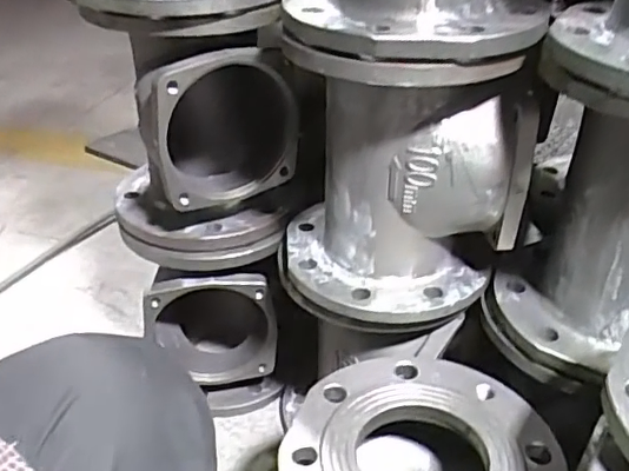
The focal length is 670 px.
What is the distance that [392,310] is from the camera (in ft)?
1.951

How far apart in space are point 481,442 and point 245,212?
0.340 m

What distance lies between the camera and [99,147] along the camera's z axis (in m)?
1.458

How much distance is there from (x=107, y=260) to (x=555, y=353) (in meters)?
0.766

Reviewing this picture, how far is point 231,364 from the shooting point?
0.800 meters

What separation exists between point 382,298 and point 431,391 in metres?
0.096

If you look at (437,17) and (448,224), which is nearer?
(437,17)

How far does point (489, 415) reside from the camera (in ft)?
1.754

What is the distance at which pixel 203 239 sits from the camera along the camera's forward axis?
690 millimetres

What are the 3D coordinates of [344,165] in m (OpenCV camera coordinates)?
(0.027, -0.062, 0.596)

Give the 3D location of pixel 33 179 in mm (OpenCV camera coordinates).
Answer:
(-556, -111, 1325)

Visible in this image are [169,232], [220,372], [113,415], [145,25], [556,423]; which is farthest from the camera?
[220,372]

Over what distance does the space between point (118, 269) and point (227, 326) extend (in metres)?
0.261

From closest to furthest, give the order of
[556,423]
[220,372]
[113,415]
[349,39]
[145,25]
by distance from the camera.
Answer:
[113,415]
[349,39]
[145,25]
[556,423]
[220,372]

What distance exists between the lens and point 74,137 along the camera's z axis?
1492mm

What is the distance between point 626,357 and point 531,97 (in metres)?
0.214

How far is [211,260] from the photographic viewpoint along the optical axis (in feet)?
2.295

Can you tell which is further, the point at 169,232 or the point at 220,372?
the point at 220,372

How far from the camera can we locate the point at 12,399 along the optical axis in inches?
11.38

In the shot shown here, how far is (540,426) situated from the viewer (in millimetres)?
520

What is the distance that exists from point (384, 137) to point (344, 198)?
0.239ft

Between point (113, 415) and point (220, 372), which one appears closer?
point (113, 415)

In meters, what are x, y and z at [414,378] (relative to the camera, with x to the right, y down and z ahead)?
(0.084, 0.121, 0.566)
